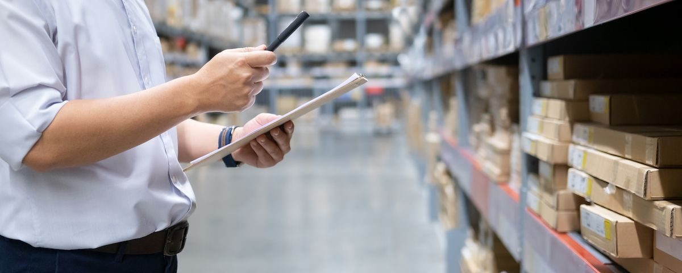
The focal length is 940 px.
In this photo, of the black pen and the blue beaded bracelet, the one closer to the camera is the black pen.
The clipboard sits 4.4 feet from the camera.
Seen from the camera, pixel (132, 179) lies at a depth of 4.1 feet.
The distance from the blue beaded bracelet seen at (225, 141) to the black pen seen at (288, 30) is 0.9 feet.
